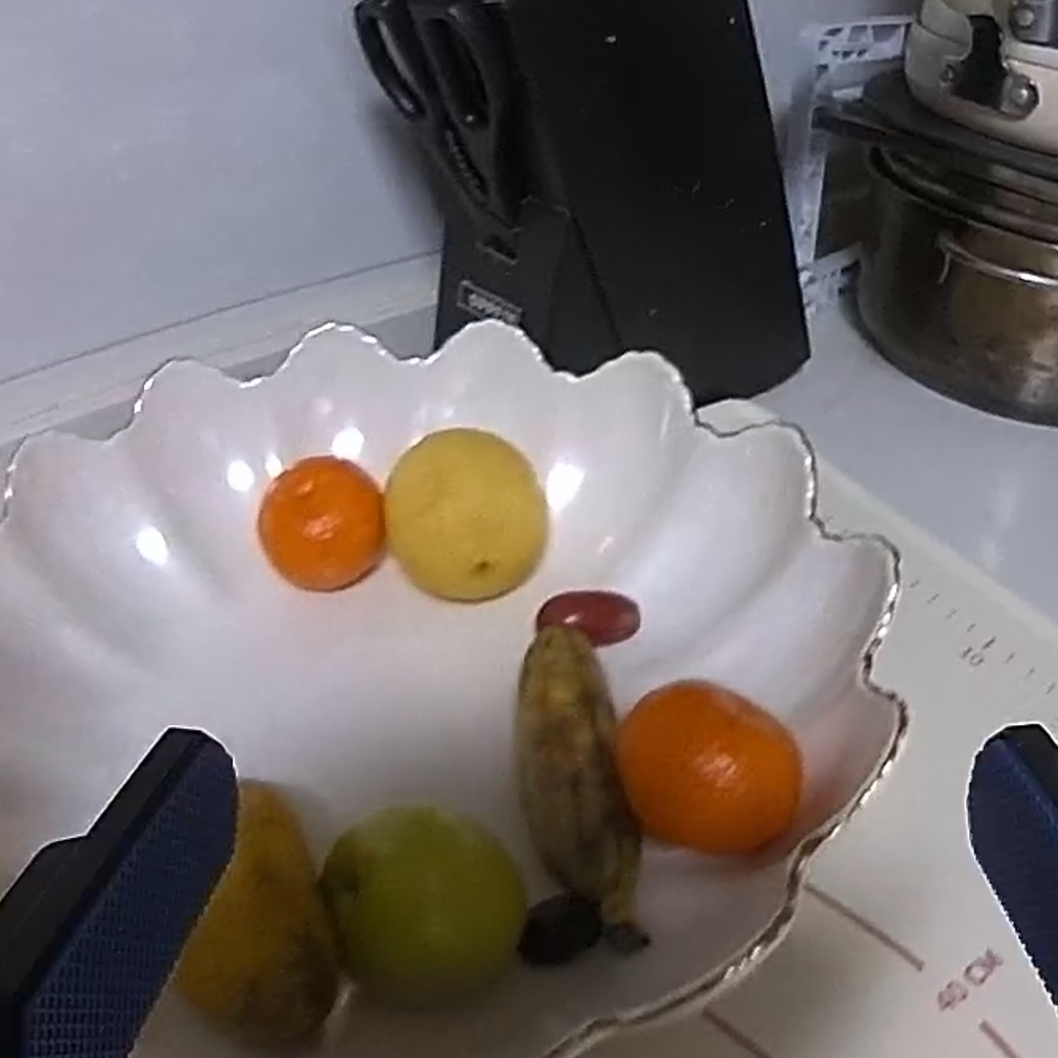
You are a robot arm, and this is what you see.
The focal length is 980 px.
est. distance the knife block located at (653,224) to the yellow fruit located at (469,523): 14.3 cm
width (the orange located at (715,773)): 4.8 cm
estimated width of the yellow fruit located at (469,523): 5.4 cm
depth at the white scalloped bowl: 30.5 cm
